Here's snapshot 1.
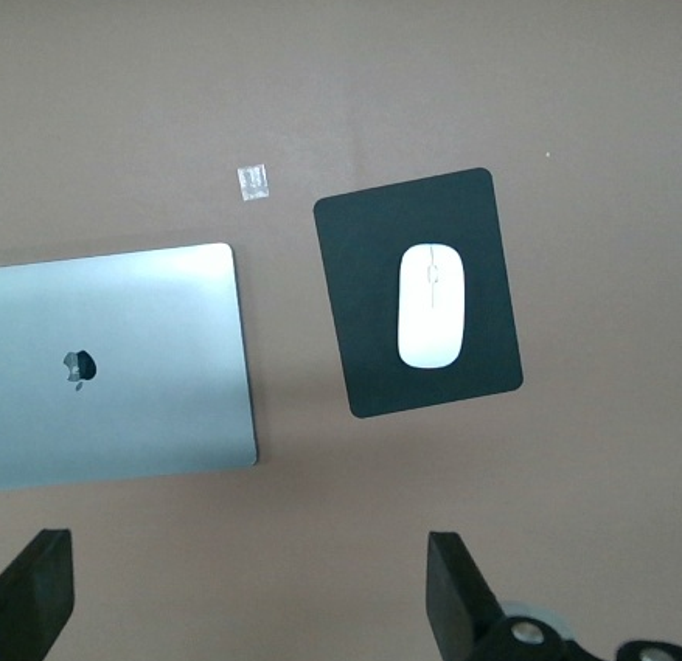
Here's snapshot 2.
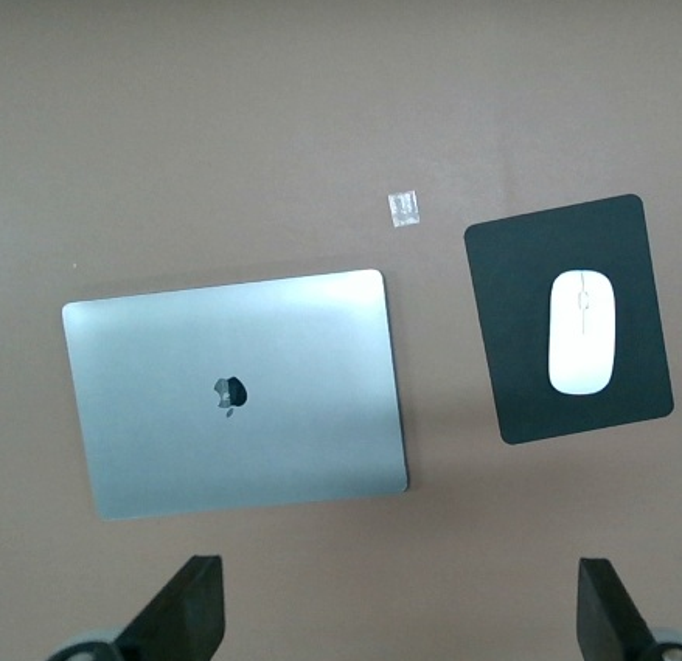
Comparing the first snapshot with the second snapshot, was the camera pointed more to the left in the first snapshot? no
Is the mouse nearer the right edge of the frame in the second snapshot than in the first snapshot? yes
